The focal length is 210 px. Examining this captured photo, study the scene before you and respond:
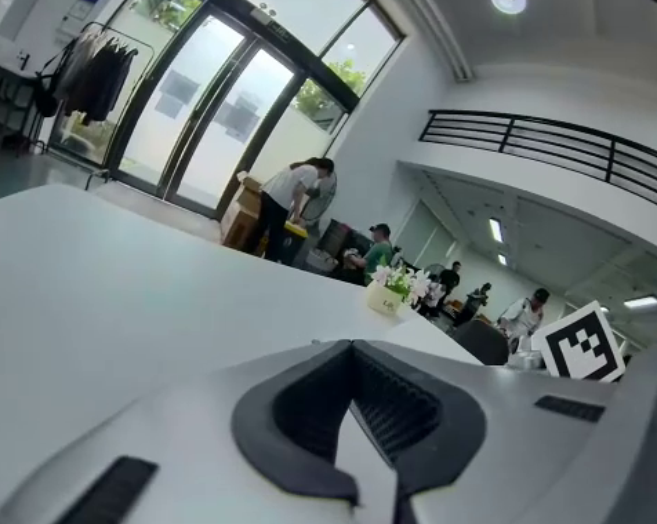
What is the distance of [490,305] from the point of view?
516.2 centimetres

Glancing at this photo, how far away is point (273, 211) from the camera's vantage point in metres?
2.071

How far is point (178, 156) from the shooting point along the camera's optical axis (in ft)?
6.995

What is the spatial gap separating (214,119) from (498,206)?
4.802m

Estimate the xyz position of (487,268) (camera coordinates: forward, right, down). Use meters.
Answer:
(5.394, 4.874, 0.289)

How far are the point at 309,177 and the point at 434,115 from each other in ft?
10.565

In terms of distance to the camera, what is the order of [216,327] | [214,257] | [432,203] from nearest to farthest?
1. [216,327]
2. [214,257]
3. [432,203]

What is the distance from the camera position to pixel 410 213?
13.901 ft

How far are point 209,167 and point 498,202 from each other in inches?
184.08

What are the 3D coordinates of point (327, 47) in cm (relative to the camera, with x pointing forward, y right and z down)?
(215.1, -9.4, -310.9)

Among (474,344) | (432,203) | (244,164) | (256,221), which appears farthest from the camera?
(432,203)

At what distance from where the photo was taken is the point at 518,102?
199.2 centimetres

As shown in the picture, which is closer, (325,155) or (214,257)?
(214,257)

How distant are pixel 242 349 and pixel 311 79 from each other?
3460 millimetres

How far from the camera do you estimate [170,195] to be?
90.53 inches

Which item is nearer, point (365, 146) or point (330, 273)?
point (330, 273)

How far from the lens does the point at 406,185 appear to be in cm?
381.2

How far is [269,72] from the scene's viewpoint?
209.9 cm

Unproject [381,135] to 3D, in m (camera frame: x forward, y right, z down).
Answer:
(3.018, 0.857, -2.098)

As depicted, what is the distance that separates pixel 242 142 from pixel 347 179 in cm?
163.7

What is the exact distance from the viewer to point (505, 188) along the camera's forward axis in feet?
6.920

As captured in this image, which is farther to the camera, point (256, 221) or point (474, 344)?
point (256, 221)

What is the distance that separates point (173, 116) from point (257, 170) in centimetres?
129.8
